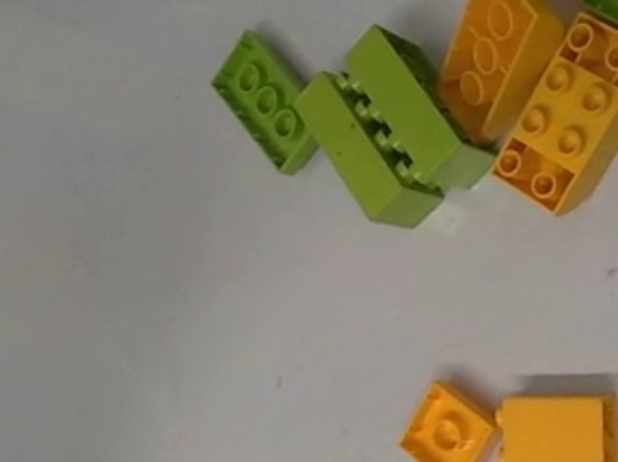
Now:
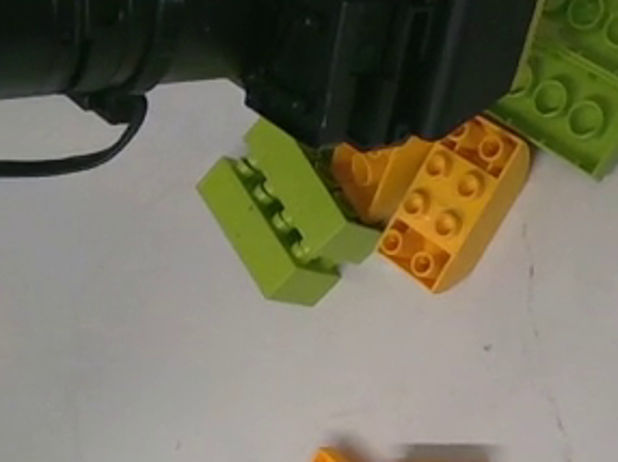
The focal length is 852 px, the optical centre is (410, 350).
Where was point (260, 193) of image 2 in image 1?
[362, 109]
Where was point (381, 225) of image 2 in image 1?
[494, 146]
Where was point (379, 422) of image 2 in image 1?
[495, 352]
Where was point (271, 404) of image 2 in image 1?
[377, 338]
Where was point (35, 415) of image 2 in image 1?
[129, 356]
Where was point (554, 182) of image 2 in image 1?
out of view
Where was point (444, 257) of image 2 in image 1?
[567, 177]
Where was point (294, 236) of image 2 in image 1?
[400, 156]
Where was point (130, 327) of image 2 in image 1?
[225, 263]
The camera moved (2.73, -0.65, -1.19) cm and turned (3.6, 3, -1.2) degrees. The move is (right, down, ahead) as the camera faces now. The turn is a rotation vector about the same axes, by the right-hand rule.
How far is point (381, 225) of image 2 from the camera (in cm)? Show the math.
Match in image 1: (494, 146)
Lens distortion: small
With the camera's turn undone = (494, 146) rotated by (-3.6, -3, 1.2) degrees = (452, 204)
Shift in x = 452 - 381 = 71 px
Pixels from centre = 452 - 410 = 42 px
Depth = (focal length * move right - pixels from centre * move ahead) / shift = (852 * 2.73 - 42 * (-1.19)) / 71 = (2325.96 - (-49.98)) / 71 = 2375.94 / 71 = 33.5 cm
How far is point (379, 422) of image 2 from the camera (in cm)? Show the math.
Match in image 1: (495, 352)
Lens distortion: small
With the camera's turn undone = (495, 352) rotated by (-3.6, -3, 1.2) degrees = (450, 407)
Shift in x = 450 - 379 = 71 px
Pixels from centre = 450 - 410 = 40 px
Depth = (focal length * move right - pixels from centre * move ahead) / shift = (852 * 2.73 - 40 * (-1.19)) / 71 = (2325.96 - (-47.6)) / 71 = 2373.56 / 71 = 33.4 cm
